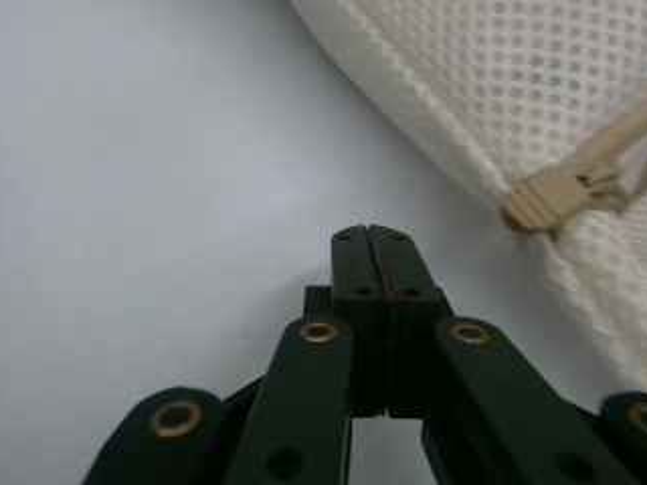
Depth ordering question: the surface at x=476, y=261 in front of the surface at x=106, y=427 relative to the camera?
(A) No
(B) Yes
A

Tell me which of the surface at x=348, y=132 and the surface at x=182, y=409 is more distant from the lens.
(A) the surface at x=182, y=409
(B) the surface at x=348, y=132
B

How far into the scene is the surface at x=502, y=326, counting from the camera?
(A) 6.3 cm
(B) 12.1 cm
B

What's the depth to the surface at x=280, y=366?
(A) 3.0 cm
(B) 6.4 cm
B

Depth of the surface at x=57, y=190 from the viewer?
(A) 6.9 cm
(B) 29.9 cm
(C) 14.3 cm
C

